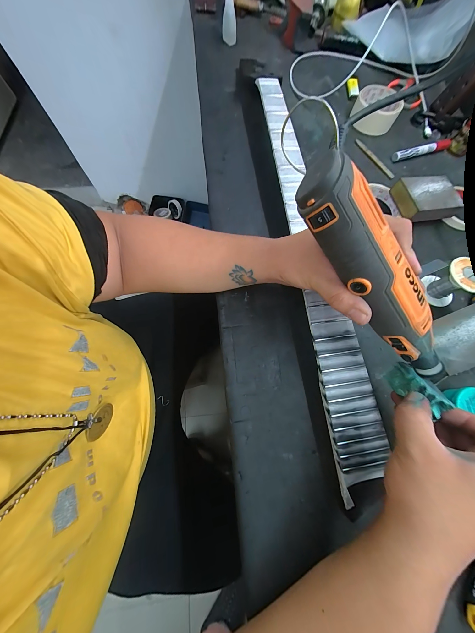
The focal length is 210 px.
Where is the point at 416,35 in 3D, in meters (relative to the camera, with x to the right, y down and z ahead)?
(0.391, -0.611, 0.465)

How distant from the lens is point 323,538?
0.221 m

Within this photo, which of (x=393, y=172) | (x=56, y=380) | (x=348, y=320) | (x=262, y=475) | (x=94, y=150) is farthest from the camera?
(x=94, y=150)

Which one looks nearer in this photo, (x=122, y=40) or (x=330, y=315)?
(x=330, y=315)

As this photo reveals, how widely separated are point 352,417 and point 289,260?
0.645 feet

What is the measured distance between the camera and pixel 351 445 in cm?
23.3

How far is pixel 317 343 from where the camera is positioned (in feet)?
0.871

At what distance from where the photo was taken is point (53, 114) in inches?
40.60

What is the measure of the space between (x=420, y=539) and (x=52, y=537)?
291 millimetres

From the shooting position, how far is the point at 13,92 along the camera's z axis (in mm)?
1267

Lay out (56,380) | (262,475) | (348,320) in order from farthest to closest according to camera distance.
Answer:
(348,320)
(262,475)
(56,380)

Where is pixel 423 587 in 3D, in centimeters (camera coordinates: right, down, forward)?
(13.3, 19.5, 14.2)

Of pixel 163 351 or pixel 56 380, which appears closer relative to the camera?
pixel 56 380

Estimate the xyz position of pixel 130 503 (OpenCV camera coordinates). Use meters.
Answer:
(-0.144, 0.256, 0.281)

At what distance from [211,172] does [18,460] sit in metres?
0.455

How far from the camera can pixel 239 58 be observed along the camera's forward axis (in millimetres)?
502

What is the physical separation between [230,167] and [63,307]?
0.371 meters

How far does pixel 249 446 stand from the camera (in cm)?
25.3

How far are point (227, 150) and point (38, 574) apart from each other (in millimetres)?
597

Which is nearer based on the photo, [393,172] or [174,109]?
[393,172]

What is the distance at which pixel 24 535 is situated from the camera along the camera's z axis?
0.518 feet

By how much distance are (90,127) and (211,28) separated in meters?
0.929

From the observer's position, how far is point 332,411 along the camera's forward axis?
24.3 centimetres
